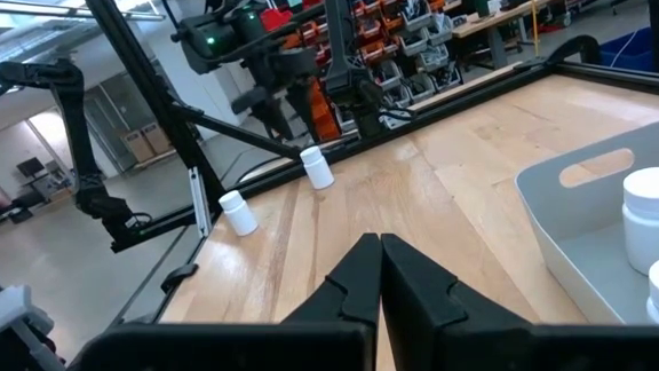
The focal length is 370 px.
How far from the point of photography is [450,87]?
2.46 m

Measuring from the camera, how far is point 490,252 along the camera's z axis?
35.1 centimetres

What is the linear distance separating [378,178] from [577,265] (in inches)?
14.12

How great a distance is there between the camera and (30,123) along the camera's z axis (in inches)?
183.53

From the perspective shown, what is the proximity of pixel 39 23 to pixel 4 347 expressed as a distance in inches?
167.37

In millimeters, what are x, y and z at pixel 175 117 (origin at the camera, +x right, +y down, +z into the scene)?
(-305, -136, 737)

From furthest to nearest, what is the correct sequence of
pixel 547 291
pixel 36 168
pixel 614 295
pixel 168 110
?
pixel 36 168, pixel 168 110, pixel 547 291, pixel 614 295

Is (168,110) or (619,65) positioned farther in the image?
(619,65)

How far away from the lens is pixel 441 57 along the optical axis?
91.74 inches

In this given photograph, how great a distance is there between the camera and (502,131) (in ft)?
1.89

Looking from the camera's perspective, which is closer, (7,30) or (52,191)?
(7,30)

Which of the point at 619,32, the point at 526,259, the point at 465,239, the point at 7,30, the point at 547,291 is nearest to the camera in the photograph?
the point at 547,291

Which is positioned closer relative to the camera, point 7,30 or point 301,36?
point 301,36

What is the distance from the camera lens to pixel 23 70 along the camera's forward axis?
76.4cm

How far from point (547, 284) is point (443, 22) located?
233.1 centimetres

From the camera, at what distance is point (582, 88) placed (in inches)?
23.18

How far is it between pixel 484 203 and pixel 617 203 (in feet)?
0.46

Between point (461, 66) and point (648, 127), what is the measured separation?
8.270 feet

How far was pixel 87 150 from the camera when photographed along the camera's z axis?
79.9 cm

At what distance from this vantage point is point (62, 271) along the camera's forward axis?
3.65m

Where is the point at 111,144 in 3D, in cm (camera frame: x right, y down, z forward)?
(-289.4, -54.2, 494.1)

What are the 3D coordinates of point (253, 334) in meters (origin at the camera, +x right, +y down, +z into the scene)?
(-0.007, 0.014, 0.035)

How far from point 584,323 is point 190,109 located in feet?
2.32
